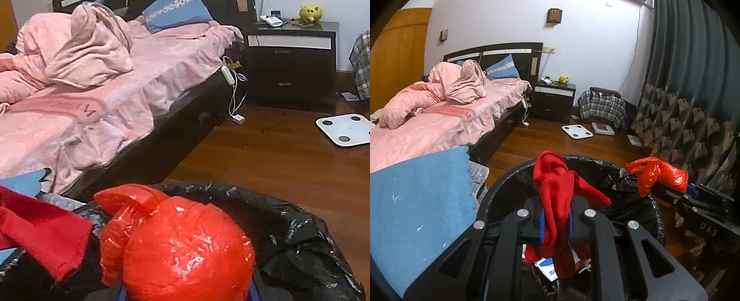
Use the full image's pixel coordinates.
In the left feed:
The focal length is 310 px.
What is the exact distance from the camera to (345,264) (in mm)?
204

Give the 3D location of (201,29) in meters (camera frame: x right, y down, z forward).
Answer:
(0.093, -0.706, 1.715)

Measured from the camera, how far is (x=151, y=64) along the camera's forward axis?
1.315 metres

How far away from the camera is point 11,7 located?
3049 millimetres

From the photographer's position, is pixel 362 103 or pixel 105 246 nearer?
pixel 105 246

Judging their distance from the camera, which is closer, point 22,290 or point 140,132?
point 22,290

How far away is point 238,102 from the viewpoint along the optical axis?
176.2 cm

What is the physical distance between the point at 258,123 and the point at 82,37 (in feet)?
3.217

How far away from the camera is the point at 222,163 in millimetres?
1357

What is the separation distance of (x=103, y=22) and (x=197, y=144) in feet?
2.378

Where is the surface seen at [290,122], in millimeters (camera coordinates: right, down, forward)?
(551, -154, 1566)

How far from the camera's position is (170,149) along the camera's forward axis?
51.67 inches

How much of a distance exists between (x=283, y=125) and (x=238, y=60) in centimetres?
48.1

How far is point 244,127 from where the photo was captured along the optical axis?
160.5cm

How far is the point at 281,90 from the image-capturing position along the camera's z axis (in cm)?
166.8

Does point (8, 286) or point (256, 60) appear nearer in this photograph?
point (8, 286)

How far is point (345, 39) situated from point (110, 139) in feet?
5.017
